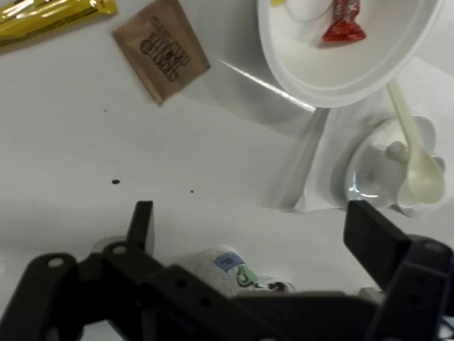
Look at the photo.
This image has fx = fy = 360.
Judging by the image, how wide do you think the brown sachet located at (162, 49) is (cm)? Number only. 5.2
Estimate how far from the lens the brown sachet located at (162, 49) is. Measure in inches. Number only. 10.0
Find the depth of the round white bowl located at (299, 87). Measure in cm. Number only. 25.3
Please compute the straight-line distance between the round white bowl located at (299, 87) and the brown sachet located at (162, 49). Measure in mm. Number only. 100
